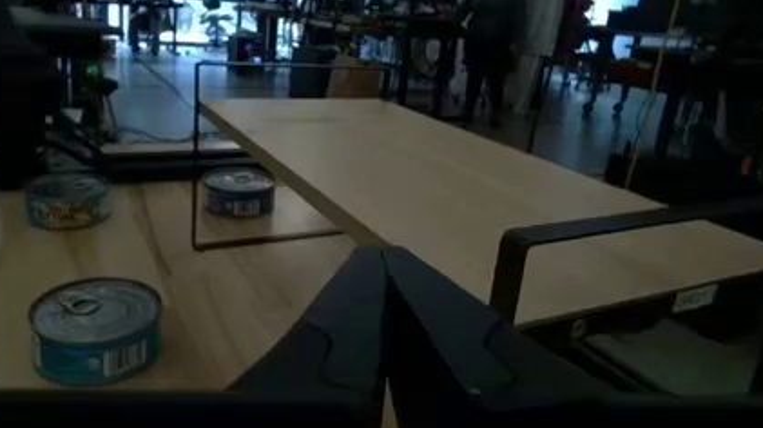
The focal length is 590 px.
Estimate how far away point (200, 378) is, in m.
0.382
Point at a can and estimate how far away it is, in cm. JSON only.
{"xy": [96, 314], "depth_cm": 38.6}
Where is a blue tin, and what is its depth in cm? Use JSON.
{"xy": [69, 196], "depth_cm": 59.4}
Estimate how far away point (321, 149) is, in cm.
39.0
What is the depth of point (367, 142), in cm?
42.3
